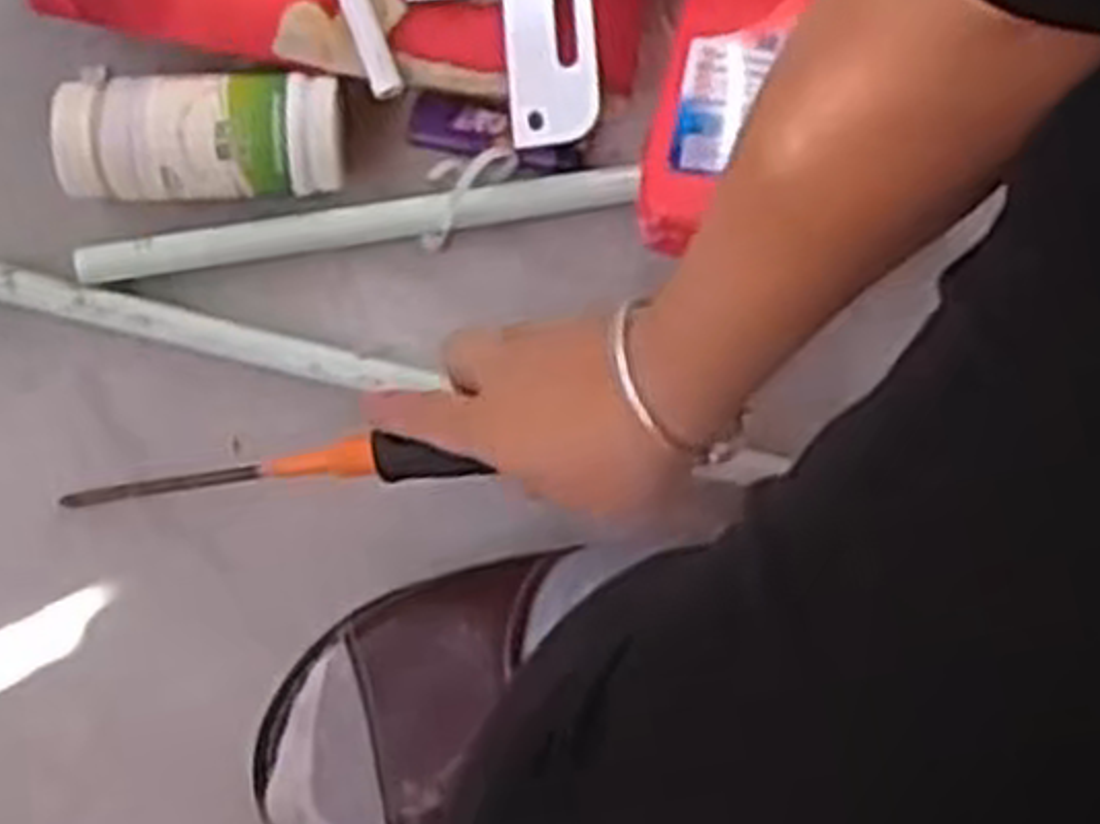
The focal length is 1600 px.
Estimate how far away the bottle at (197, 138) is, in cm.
68.4
